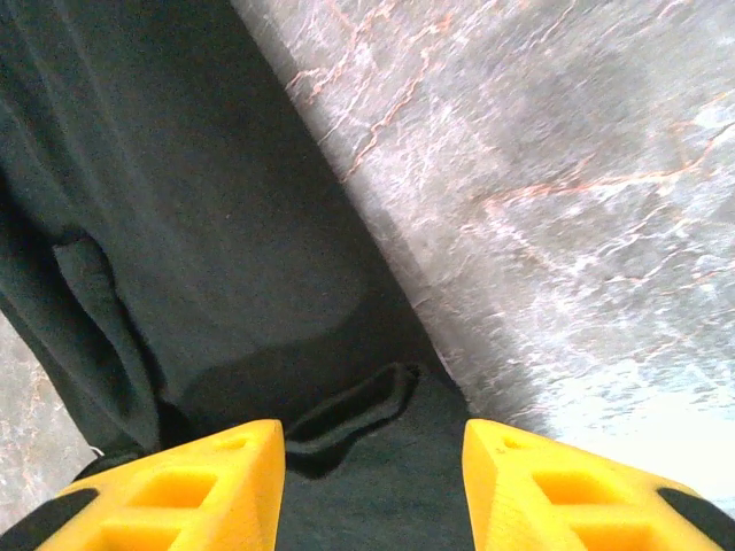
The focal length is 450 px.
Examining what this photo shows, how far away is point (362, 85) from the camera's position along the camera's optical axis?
0.13 m

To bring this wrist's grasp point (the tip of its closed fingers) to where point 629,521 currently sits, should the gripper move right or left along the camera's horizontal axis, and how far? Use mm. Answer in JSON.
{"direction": "right", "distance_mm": 33}

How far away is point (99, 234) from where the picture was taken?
0.19 m

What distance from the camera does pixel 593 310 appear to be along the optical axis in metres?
0.13

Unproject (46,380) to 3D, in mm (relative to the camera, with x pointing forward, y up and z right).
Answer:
(262, -64, -192)

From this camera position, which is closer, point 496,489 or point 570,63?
point 496,489

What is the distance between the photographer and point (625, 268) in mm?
123

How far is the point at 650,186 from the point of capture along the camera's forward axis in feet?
0.38

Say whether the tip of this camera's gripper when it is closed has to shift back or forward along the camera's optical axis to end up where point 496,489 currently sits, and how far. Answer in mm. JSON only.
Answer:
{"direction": "back", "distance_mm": 23}

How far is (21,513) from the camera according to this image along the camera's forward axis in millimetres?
339

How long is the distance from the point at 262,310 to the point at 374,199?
5.6cm

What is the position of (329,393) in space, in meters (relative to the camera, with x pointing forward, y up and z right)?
(0.164, -0.044, -0.016)

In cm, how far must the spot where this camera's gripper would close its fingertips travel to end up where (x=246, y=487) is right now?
3.2

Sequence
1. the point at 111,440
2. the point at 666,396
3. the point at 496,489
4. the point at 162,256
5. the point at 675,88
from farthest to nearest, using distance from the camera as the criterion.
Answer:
1. the point at 111,440
2. the point at 162,256
3. the point at 666,396
4. the point at 675,88
5. the point at 496,489

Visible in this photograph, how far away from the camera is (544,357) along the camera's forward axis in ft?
0.46

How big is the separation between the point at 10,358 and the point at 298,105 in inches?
10.05

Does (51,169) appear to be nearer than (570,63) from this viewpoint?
No

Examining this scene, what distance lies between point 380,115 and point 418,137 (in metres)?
0.01

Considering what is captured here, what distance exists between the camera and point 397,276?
0.496 ft

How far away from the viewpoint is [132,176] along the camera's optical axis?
158mm

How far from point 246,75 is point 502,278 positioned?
0.10 m

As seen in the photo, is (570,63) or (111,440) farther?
(111,440)

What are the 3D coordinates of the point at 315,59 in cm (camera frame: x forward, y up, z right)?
(13.7, 6.5, -1.8)

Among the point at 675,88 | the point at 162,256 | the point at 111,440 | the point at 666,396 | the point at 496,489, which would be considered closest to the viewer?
the point at 496,489

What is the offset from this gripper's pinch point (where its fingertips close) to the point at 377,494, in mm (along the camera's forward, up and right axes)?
(68, -45, 1)

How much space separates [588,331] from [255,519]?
104 millimetres

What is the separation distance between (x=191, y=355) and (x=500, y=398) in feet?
0.40
